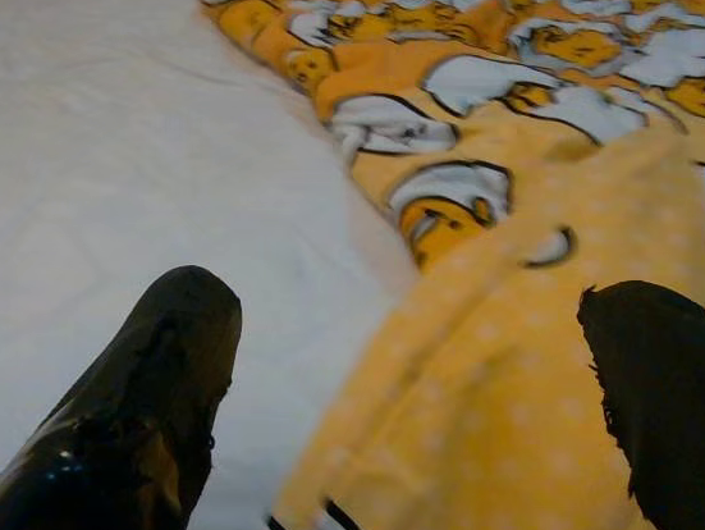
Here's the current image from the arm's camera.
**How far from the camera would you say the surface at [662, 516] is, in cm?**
Roughly 7.5 cm from the viewpoint.

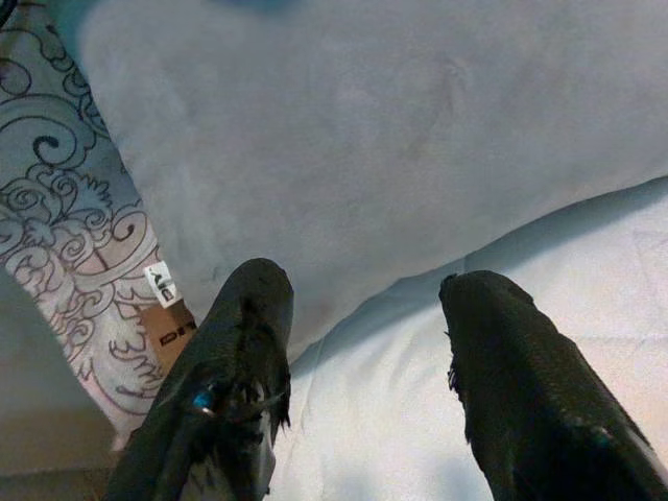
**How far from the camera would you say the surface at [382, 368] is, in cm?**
Roughly 24.7 cm from the viewpoint.

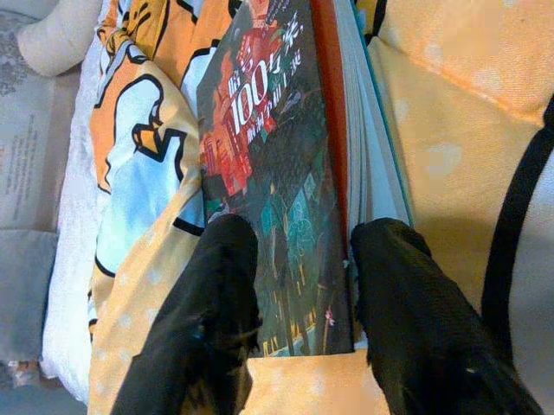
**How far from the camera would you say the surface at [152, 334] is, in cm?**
Roughly 7.0 cm from the viewpoint.

